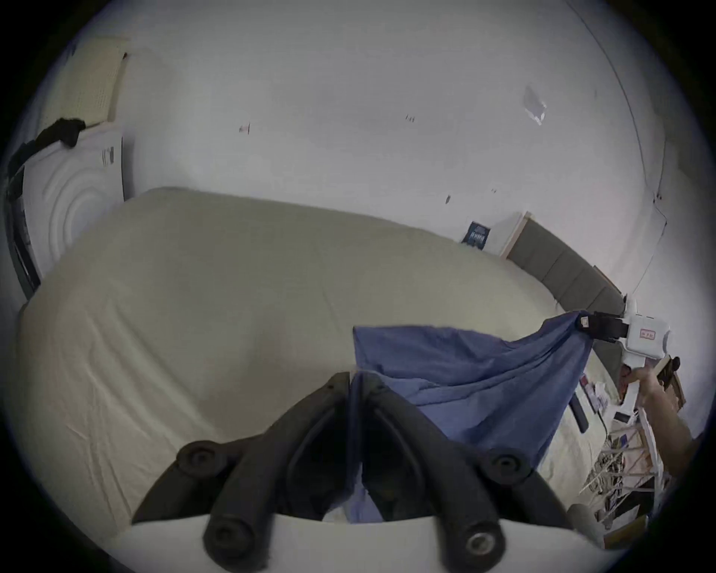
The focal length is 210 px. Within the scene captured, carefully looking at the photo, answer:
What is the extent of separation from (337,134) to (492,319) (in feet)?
2.762

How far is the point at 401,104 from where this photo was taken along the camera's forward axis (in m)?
0.632

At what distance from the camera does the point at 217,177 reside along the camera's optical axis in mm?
683

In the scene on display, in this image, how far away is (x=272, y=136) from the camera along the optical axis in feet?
2.109

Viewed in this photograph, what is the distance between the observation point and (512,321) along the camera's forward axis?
53.4 centimetres

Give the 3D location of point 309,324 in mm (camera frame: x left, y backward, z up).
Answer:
(78, -326, -59)

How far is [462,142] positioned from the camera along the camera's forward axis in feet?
2.484

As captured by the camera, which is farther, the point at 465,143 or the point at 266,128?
the point at 465,143

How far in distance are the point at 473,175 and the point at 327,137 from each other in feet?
2.383

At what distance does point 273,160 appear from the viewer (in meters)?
0.703

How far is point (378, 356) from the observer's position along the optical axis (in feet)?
1.030

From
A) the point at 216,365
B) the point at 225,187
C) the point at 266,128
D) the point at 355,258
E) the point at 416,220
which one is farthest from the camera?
the point at 416,220

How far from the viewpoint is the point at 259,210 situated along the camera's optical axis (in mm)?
630

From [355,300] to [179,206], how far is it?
0.668 m

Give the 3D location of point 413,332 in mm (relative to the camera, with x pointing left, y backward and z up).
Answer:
(-99, -367, -81)

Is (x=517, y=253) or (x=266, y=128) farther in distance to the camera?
(x=517, y=253)

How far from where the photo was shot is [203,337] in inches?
9.50

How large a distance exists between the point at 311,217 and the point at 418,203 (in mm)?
529

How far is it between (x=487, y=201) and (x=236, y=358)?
128.0cm

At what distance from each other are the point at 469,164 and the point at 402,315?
901mm

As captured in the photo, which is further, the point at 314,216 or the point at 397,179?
the point at 397,179

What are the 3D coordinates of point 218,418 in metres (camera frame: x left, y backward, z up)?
(0.158, -0.174, -0.148)

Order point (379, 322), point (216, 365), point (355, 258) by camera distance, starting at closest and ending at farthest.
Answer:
point (216, 365) < point (379, 322) < point (355, 258)
